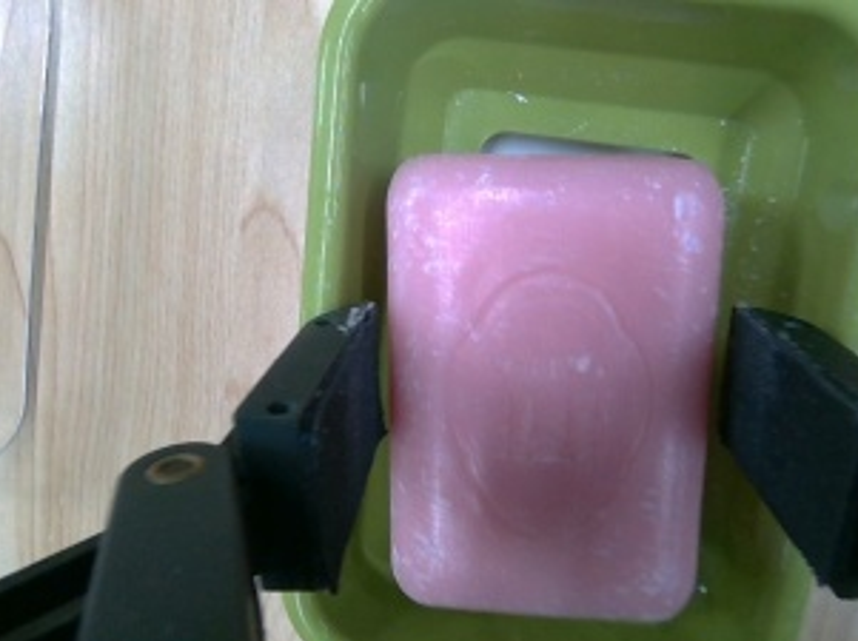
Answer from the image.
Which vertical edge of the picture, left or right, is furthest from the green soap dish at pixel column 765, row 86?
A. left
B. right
A
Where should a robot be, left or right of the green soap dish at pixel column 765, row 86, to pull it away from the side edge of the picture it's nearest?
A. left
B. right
A
